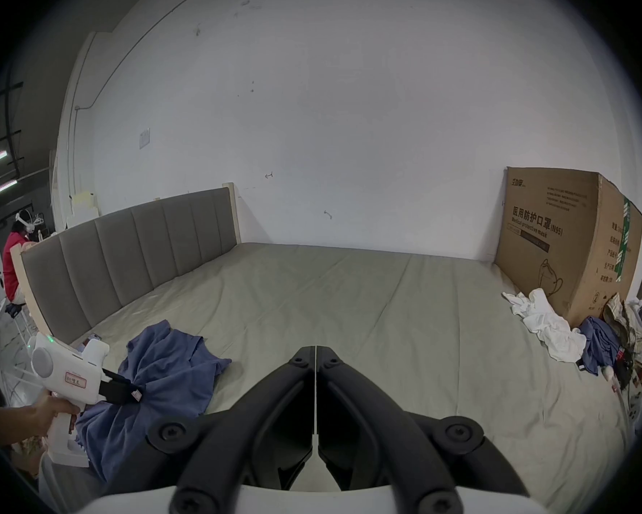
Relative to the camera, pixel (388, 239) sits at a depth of 1016 millimetres.
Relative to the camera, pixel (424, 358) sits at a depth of 366 millimetres.
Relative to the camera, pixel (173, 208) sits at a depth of 756 millimetres.
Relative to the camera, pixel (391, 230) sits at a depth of 996 millimetres.
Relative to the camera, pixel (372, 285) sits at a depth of 676 millimetres.
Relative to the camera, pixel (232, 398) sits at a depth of 290 millimetres.
